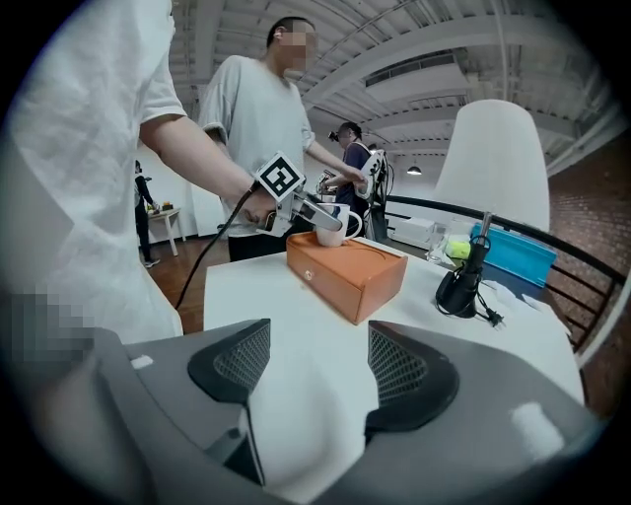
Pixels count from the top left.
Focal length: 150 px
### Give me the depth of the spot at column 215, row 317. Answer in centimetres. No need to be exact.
21

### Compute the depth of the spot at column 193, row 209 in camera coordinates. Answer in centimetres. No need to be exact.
269

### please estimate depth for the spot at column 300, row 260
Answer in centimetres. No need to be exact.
32

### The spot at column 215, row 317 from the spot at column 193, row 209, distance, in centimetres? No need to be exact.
372

